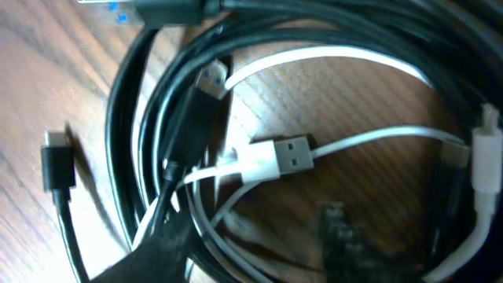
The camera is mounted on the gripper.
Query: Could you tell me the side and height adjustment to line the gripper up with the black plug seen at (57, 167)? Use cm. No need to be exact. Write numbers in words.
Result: left: nine centimetres and up: one centimetre
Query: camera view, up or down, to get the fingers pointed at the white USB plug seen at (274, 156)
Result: up
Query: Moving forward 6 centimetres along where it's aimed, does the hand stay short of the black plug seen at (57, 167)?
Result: no
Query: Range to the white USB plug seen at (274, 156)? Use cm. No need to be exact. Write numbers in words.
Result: ten centimetres
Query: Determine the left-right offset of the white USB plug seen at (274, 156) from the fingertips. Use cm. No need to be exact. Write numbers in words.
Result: right: one centimetre
